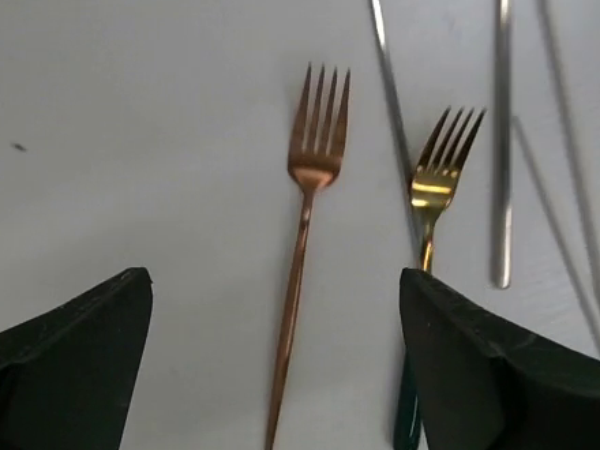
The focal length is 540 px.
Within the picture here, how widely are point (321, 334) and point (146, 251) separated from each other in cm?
10.4

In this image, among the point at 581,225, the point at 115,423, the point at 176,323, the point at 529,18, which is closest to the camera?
the point at 115,423

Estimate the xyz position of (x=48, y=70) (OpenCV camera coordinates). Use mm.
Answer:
(-127, -78, 265)

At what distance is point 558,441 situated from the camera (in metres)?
0.062

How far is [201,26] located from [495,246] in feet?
0.595

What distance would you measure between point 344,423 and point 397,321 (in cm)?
6.9

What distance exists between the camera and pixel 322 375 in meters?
0.295

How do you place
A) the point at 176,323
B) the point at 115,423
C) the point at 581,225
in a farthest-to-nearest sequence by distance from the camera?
the point at 176,323, the point at 581,225, the point at 115,423

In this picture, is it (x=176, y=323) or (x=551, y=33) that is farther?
(x=176, y=323)

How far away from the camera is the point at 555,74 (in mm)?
249

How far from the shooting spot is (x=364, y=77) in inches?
10.03

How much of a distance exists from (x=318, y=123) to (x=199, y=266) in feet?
0.322

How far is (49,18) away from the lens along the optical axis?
25.9cm

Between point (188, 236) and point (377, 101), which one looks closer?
point (377, 101)

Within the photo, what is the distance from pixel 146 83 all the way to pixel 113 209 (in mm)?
68

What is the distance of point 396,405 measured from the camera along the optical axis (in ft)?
0.969

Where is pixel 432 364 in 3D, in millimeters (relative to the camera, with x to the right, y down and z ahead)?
(29, 30, 116)

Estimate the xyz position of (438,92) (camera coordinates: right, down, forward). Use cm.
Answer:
(6.6, -6.3, 25.4)

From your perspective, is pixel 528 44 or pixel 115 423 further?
pixel 528 44

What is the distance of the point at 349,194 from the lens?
269 millimetres

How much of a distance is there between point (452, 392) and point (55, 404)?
7.3cm

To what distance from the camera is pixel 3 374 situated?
0.255 ft

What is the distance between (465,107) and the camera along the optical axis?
0.255m
